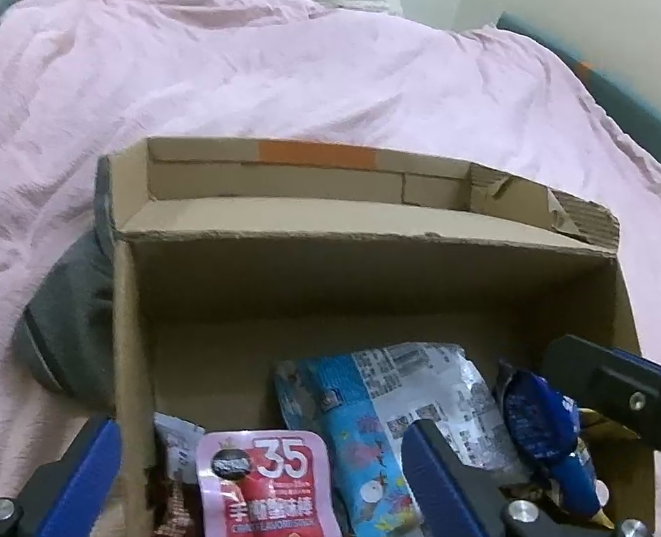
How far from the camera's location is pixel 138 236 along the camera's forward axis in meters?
0.139

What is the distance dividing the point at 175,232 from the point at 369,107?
1.625 ft

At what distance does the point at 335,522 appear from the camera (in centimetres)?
15.8

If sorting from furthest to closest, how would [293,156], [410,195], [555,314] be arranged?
[410,195], [293,156], [555,314]

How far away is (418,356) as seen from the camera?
205mm

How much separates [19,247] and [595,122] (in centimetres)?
113.8

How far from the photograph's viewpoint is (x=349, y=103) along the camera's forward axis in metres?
0.577

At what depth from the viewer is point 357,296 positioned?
0.230 meters

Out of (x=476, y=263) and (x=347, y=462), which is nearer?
(x=347, y=462)

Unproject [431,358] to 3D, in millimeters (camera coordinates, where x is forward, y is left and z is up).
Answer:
(203, -50, -42)

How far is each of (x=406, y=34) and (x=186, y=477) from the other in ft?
3.259

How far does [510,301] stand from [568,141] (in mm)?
664

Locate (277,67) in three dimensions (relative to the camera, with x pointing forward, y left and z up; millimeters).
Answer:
(676, 79, 345)

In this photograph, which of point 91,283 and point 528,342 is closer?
point 91,283

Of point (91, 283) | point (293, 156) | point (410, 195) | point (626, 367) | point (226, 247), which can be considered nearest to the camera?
point (626, 367)

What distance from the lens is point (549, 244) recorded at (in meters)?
0.209

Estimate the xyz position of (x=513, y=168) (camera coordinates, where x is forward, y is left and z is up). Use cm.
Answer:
(57.1, -26.7, 14.6)

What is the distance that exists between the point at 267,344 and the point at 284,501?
0.336ft

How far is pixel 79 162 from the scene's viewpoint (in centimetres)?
35.4

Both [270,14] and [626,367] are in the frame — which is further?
[270,14]

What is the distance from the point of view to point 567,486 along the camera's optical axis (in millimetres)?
165

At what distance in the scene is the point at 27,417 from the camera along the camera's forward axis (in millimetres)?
200

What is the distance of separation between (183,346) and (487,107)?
2.416ft
